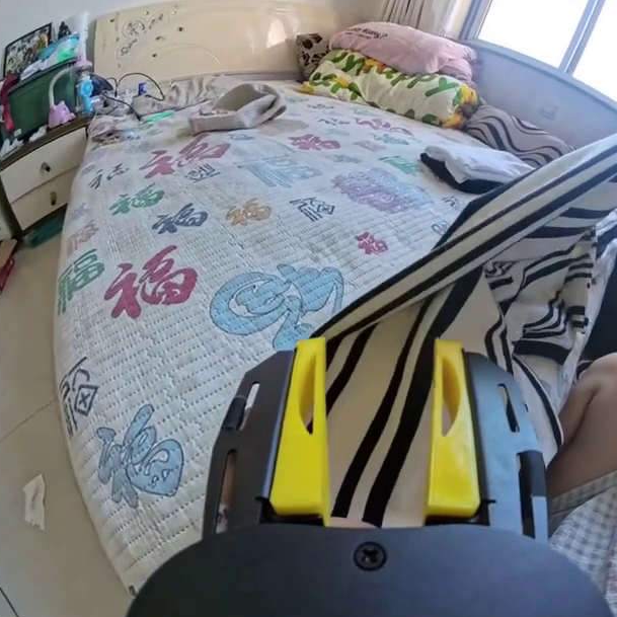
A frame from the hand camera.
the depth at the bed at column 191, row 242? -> It's 40.2 cm away.
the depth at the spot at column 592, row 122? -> It's 81.5 cm away.
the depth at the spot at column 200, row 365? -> It's 27.2 cm away.
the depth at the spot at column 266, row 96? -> It's 78.2 cm away.
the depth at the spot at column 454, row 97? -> It's 106.4 cm away.
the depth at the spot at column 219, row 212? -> It's 45.3 cm away.
